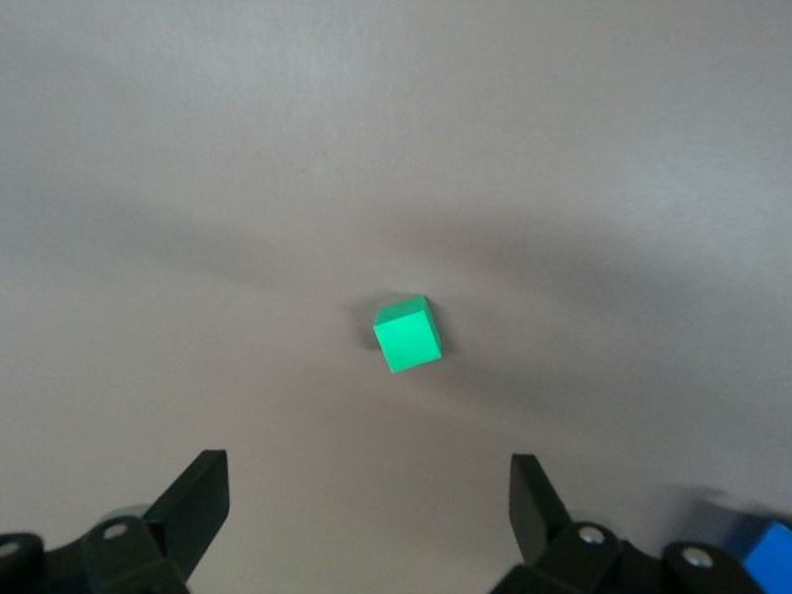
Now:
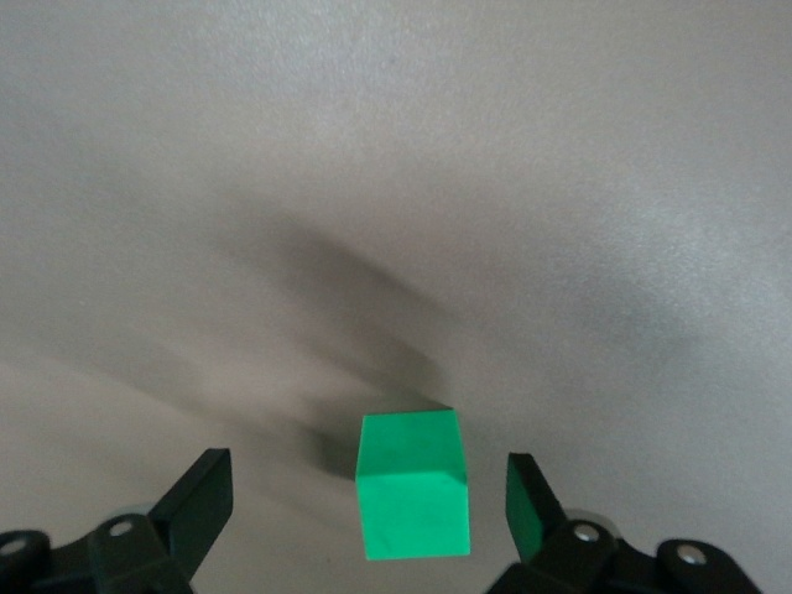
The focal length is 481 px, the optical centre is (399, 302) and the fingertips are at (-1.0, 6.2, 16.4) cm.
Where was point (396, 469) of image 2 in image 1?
[392, 318]
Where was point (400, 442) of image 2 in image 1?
[394, 310]
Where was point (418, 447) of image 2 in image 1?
[401, 312]
